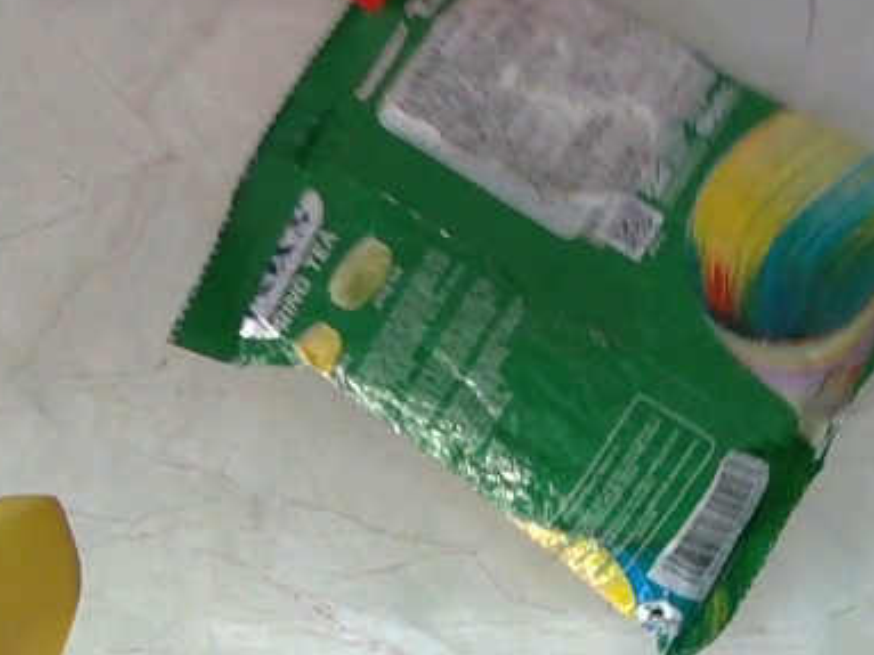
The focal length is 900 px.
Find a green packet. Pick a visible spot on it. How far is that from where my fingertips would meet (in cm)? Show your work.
Where the fingertips would meet: at (517, 541), depth ≈ 9.3 cm
Green packet: at (601, 275), depth ≈ 20.4 cm
Ahead = object depth - fingertip depth = 20.4 - 9.3 = 11.1 cm
Right of the fingertips ≈ 2.1 cm
Down from the fingertips ≈ -1.9 cm
Distance = sqrt(ahead^2 + right^2 + down^2) = sqrt(11.1^2 + 2.1^2 + (-1.9)^2) = 11.5 cm
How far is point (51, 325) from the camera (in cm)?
27.5
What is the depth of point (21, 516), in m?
0.09
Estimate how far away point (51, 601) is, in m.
0.09
